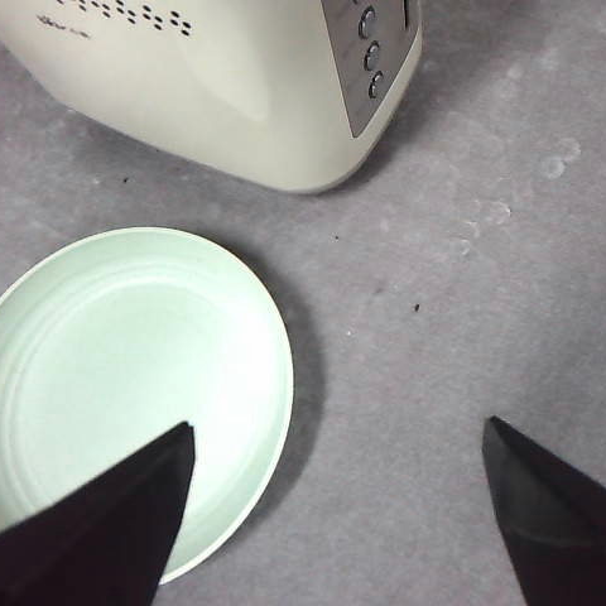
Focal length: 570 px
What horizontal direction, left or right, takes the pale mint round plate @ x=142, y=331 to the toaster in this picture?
right

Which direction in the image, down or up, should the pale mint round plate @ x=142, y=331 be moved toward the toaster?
up

